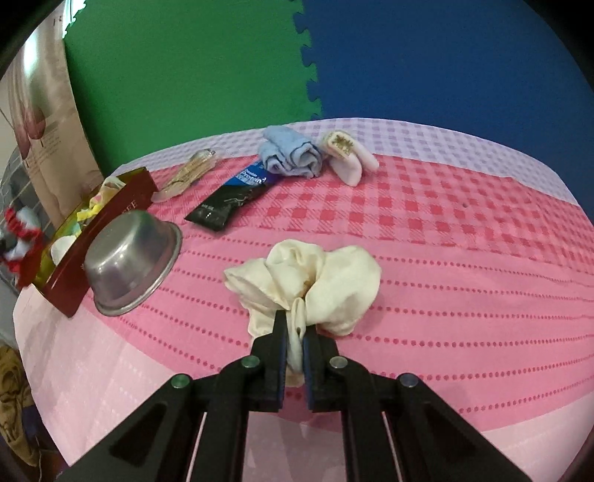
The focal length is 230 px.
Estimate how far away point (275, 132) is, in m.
0.245
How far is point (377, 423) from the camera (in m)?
0.044
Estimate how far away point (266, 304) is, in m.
0.107
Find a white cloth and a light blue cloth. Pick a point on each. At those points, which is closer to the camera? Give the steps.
White cloth: at (329, 290), depth ≈ 10.0 cm
Light blue cloth: at (287, 153), depth ≈ 22.2 cm
Compare the depths: 10.0 < 22.2
Closer to the camera: white cloth
